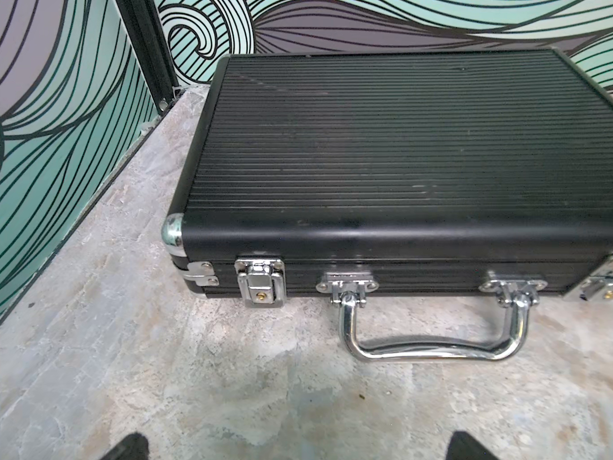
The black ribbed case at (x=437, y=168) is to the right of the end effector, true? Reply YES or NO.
YES.
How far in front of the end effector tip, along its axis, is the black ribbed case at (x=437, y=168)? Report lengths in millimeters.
120
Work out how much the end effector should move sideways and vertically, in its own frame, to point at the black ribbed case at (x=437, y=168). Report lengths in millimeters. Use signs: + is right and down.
[83, -59]
